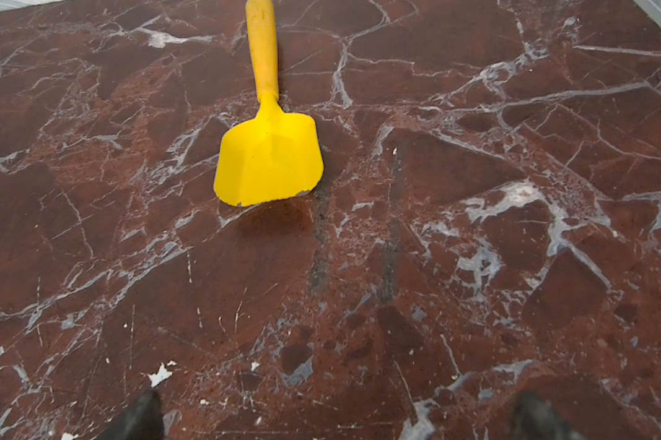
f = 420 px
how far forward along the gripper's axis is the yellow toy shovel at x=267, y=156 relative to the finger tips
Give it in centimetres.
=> 20 cm
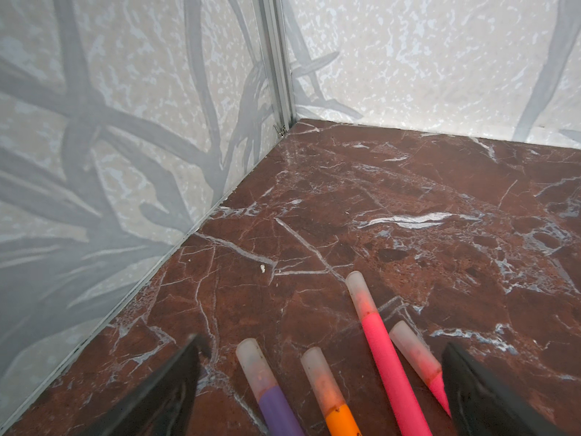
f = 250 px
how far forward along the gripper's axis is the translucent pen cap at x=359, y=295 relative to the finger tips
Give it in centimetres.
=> 8 cm
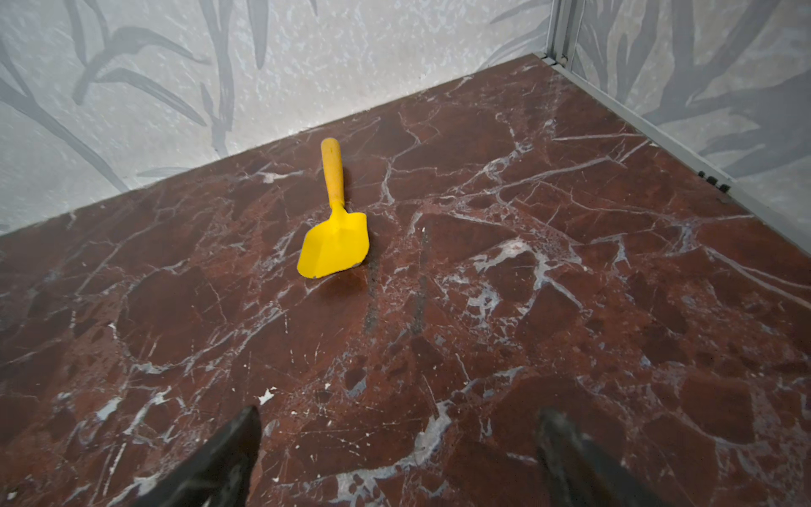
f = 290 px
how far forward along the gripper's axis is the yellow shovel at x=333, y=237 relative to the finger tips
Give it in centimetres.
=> 21 cm
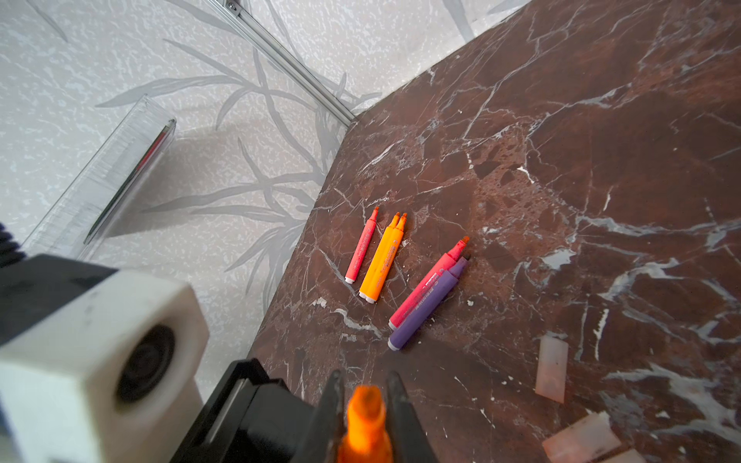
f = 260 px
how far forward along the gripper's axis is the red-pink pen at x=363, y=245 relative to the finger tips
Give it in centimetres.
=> 29 cm
